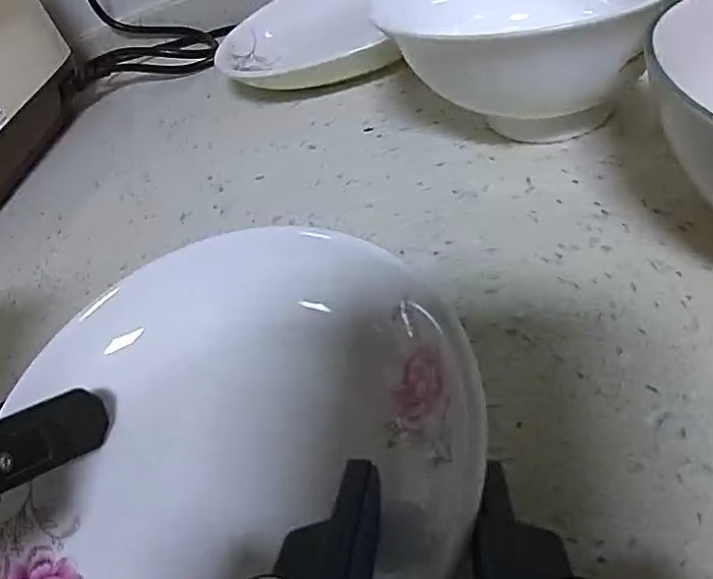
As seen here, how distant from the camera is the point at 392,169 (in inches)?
8.46

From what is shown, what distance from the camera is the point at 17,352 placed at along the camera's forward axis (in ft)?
0.748

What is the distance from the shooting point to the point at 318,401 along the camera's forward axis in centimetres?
14.8

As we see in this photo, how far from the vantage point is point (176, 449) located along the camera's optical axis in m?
0.157

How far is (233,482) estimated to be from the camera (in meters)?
0.144

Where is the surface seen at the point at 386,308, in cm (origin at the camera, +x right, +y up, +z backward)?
(0.7, -0.4, -14.5)

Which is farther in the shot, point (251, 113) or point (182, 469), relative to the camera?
point (251, 113)

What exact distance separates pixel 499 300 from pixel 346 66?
0.158m

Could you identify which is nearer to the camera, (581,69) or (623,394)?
(623,394)

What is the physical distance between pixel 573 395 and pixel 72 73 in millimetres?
432

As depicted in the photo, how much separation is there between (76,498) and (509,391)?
125mm

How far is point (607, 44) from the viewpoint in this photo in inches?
5.70

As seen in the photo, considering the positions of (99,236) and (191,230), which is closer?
(191,230)

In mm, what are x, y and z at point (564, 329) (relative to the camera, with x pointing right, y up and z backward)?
(51, -10, -142)

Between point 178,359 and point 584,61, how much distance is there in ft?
0.476

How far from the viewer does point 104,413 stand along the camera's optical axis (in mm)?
167

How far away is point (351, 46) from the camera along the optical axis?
1.026 feet

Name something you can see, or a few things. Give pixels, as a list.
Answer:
- white footed bowl (525,20)
